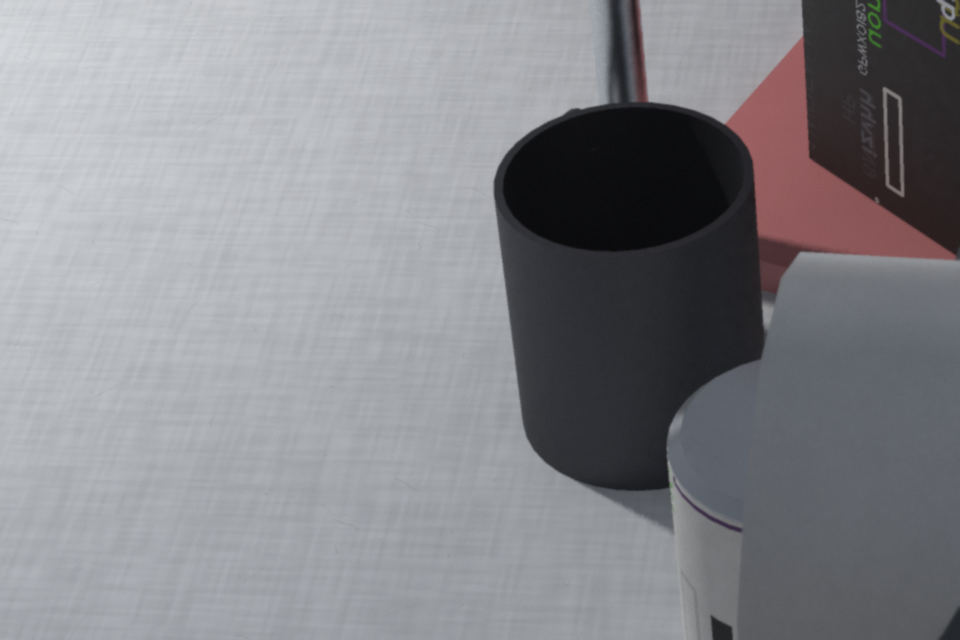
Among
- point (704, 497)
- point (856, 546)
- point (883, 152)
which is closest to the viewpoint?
point (856, 546)

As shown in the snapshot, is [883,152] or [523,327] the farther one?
[883,152]

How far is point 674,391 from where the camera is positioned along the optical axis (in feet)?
3.340

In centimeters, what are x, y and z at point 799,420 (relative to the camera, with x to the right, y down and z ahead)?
(5.1, 1.6, 49.9)

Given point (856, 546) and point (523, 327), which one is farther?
point (523, 327)

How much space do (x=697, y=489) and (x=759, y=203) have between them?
0.901ft

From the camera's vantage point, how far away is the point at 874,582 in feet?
1.612

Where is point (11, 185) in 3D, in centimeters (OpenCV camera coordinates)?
(-18.1, -5.2, 121.9)

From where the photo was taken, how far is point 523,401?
1.058 metres

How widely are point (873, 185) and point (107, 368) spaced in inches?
11.09

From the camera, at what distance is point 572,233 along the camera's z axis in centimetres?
107.1

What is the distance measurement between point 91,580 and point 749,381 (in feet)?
0.825

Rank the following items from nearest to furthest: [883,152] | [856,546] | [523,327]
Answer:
[856,546], [523,327], [883,152]

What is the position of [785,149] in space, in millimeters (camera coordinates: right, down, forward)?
(113, -63, 1161)

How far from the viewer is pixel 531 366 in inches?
40.74

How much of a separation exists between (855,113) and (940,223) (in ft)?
0.166

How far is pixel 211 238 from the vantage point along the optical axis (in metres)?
1.178

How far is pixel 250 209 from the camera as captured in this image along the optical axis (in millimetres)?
1190

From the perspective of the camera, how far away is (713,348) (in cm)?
101.5

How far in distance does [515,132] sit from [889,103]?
0.572ft

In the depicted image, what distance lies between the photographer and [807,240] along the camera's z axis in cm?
111.7

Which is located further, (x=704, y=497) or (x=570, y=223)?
(x=570, y=223)

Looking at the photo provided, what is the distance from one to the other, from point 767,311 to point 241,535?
0.674ft
